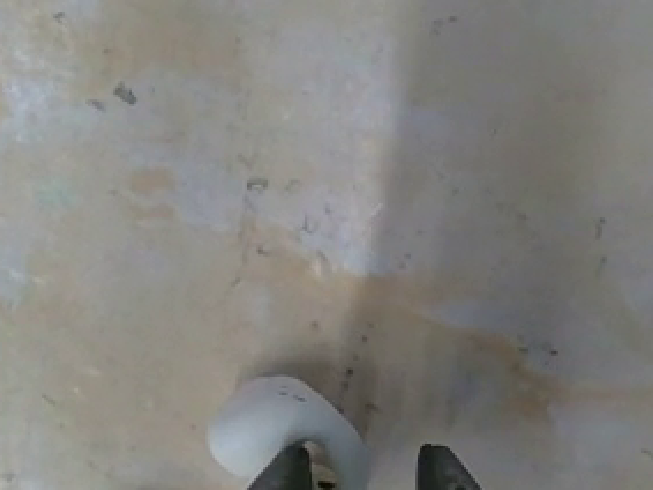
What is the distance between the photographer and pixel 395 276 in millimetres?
145

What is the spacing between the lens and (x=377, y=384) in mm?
153

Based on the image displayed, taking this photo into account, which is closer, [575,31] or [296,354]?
[575,31]

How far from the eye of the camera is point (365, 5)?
13.3 centimetres

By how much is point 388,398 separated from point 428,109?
1.79 inches

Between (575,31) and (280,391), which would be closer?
(575,31)

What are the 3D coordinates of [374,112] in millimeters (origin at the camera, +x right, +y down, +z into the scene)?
(7, -18, 138)

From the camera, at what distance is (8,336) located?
0.17 metres

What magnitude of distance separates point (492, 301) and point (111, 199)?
58 mm

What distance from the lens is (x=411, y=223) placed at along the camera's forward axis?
14.2 cm

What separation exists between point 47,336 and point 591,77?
0.09 m

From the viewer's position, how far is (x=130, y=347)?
161 millimetres

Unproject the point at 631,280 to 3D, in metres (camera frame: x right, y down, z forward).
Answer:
(0.043, 0.005, 0.137)

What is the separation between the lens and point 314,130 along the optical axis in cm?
14.1

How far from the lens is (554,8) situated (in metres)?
0.13

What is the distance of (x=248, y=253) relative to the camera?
0.492 ft

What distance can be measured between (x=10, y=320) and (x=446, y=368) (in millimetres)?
71

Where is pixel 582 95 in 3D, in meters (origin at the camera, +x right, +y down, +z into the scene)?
(0.033, -0.019, 0.130)

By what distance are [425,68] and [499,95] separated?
0.01 meters

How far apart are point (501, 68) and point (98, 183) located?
0.203 ft
